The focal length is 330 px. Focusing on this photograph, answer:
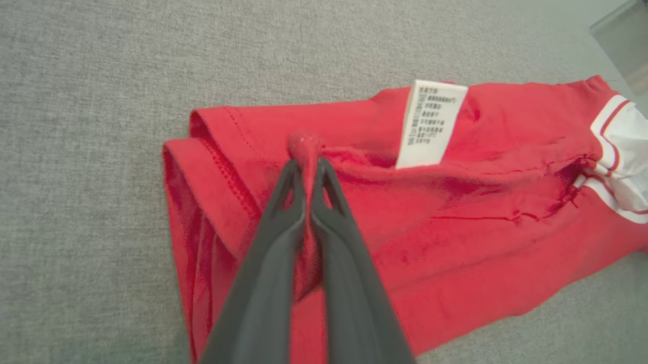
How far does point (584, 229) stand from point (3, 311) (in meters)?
0.327

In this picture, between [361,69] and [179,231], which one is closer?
[179,231]

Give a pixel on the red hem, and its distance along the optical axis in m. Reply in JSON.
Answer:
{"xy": [218, 142], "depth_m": 0.129}

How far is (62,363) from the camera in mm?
103

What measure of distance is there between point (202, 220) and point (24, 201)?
6.2cm

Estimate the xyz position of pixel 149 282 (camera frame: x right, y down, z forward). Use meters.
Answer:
(-0.065, 0.038, 0.120)

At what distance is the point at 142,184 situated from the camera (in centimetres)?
12.7

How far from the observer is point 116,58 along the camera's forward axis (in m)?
0.134

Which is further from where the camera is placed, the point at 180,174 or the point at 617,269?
the point at 617,269

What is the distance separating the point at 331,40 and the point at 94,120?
142mm

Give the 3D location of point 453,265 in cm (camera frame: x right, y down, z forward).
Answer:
(6.9, 4.4, 18.5)

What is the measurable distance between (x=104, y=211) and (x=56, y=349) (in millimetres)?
47

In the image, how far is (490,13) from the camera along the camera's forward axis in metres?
0.339

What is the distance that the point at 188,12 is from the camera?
159 millimetres

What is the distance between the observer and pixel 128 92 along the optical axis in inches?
5.22

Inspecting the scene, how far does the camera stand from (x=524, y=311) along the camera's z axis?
21.0cm

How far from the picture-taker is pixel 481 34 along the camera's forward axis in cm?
30.7

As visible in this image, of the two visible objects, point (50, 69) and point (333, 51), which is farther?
point (333, 51)
